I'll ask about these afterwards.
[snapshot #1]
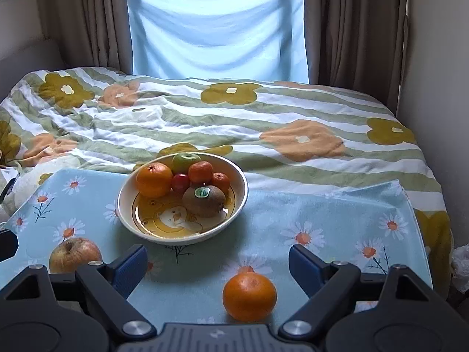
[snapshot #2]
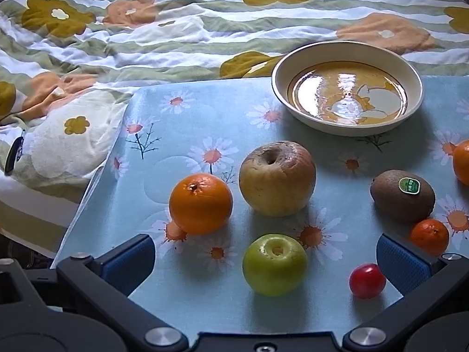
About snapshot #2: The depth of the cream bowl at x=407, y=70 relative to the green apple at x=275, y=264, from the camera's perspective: farther.
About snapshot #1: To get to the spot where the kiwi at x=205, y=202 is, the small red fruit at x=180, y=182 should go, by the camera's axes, 0.039 meters right, 0.028 meters down and 0.034 meters back.
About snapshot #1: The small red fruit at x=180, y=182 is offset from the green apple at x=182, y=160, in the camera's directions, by 0.001 meters left, 0.035 meters down and 0.019 meters back.
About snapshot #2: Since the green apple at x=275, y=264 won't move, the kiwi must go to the left in the image to meet it.
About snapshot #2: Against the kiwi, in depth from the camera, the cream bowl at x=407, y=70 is farther.
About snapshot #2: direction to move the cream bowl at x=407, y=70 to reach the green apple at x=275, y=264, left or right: left
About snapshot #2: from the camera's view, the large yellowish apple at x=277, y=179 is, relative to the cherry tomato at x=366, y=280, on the left.
